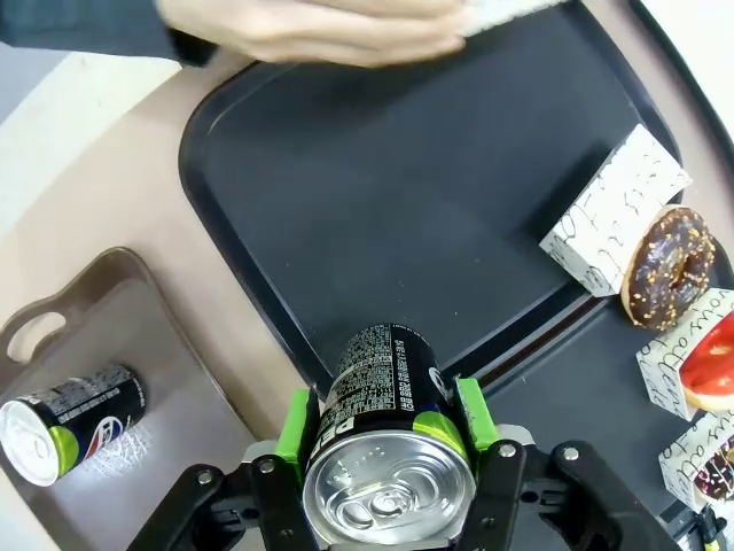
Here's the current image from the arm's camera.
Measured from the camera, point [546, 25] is 10.3 in away.
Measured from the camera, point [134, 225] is 10.7 in away.
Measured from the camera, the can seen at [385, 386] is 5.0 in away.
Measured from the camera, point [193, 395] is 11.0 in away.
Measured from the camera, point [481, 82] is 10.5 in away.
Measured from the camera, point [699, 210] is 10.8 in away.
